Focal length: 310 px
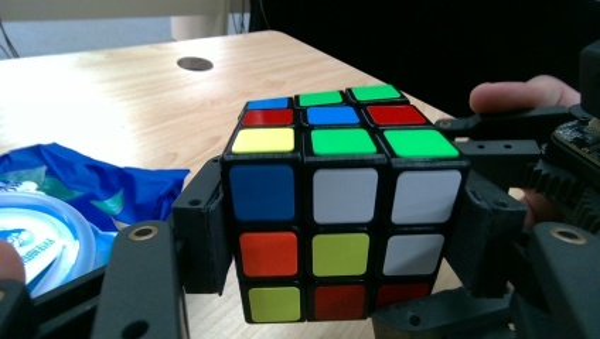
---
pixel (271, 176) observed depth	2.9 in
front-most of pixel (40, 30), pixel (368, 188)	pixel (368, 188)
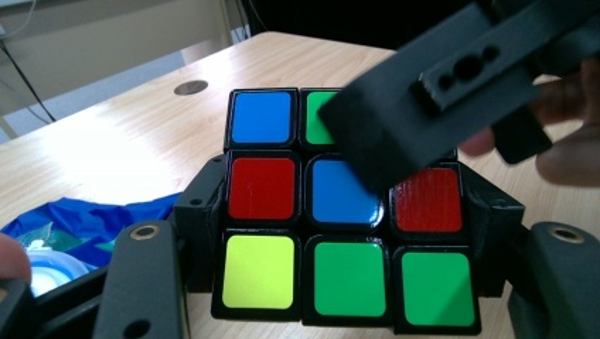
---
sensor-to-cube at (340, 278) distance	2.8 in
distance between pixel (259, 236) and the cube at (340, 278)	0.9 in
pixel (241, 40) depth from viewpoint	71.3 in
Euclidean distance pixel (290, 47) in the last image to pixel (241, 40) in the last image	56.2 in
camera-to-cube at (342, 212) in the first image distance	3.0 in
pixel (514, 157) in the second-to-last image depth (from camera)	5.0 in
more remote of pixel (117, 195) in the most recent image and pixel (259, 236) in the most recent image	pixel (117, 195) in the most recent image
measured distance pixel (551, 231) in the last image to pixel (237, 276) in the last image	2.7 in
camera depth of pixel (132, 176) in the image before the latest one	8.0 in
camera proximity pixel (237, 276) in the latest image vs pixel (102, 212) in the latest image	pixel (237, 276) in the latest image
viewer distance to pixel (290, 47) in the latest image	21.1 in
